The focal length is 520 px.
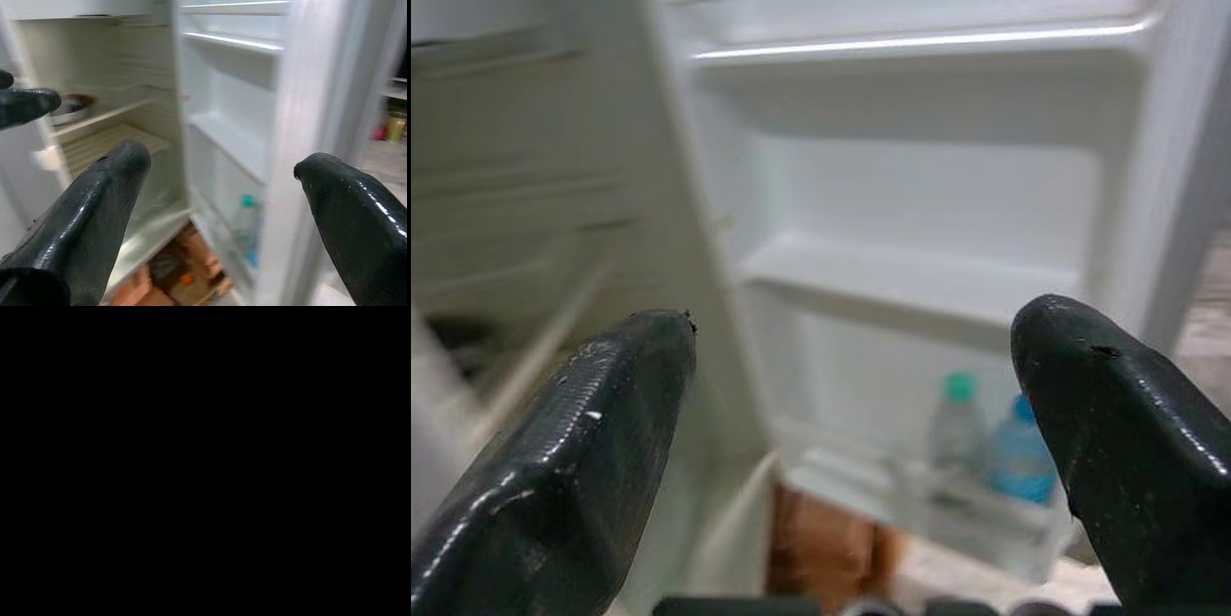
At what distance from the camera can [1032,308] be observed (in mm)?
109

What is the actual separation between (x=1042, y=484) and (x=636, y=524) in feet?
1.505

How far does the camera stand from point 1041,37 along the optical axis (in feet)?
1.000

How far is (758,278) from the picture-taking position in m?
0.530

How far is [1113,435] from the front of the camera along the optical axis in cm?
7.1

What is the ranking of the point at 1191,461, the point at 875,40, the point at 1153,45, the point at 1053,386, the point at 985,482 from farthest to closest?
the point at 985,482, the point at 875,40, the point at 1153,45, the point at 1053,386, the point at 1191,461

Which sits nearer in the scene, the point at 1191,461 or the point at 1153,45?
the point at 1191,461

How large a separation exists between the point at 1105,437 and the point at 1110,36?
0.981ft

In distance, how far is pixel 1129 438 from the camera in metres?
0.069

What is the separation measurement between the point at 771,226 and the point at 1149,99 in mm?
347

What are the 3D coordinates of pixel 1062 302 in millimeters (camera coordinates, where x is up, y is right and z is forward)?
(1, 46, 101)

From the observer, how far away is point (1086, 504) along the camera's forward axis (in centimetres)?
7.5

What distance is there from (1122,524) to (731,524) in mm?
607

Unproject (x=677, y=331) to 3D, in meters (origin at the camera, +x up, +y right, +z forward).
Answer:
(-0.004, -0.027, 0.094)

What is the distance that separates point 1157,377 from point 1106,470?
0.048 ft

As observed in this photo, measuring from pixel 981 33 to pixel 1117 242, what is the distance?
0.163 m

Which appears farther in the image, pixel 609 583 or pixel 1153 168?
pixel 1153 168

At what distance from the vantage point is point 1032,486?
46.7 centimetres

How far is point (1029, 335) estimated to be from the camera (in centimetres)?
9.7

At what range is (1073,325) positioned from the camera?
0.088 metres

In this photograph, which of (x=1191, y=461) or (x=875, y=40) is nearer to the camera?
(x=1191, y=461)

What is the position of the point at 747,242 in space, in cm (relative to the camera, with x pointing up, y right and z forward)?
(6.5, -7.9, 52.6)

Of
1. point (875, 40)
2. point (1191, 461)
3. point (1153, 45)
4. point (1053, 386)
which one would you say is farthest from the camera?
point (875, 40)
